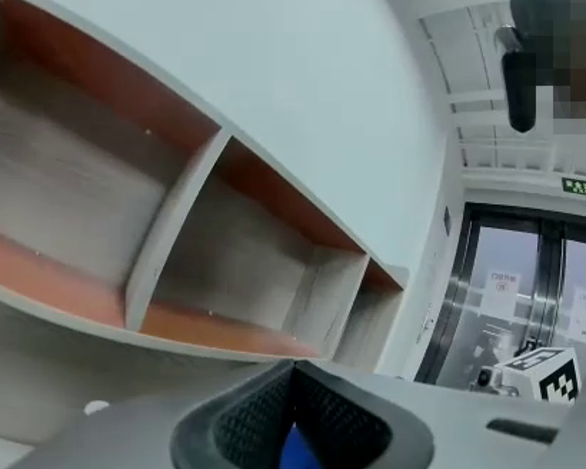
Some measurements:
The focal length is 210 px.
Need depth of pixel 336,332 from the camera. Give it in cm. It's 34.8 centimetres away.
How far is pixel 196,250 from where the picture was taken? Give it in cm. 31.4 centimetres from the camera.
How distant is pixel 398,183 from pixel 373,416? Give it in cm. approx 80.6 centimetres
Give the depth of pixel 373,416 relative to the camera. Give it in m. Estimated at 0.053 metres.
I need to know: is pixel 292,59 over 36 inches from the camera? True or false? false
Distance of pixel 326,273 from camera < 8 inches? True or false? false
